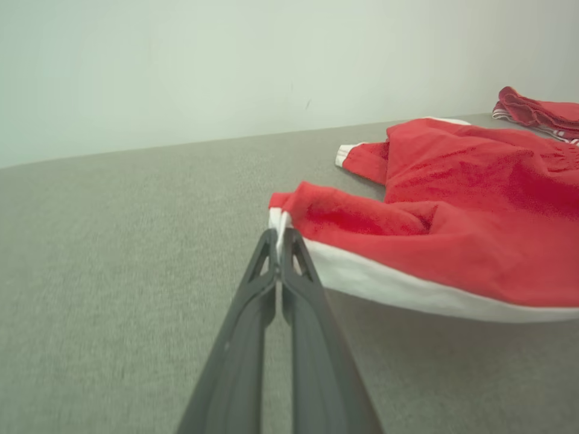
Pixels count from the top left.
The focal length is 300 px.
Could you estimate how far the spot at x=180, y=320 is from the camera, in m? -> 0.179
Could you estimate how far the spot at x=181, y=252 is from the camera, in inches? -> 8.8
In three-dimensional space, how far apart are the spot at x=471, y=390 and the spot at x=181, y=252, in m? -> 0.210
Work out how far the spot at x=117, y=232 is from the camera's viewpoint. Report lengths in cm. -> 24.0
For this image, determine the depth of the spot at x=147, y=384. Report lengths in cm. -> 15.1
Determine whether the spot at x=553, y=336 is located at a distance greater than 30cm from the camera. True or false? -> False
